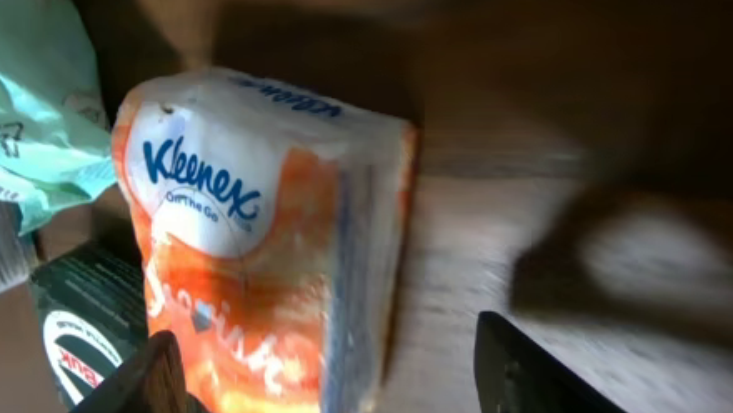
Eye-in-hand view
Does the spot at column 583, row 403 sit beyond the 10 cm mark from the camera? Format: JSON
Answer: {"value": false}
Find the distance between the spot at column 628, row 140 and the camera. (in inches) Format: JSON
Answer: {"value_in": 3.2}
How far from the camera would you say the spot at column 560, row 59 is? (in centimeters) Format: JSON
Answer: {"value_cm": 8.2}
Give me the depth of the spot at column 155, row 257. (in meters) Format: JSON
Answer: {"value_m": 0.107}
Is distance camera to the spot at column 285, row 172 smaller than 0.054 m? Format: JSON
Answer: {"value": false}
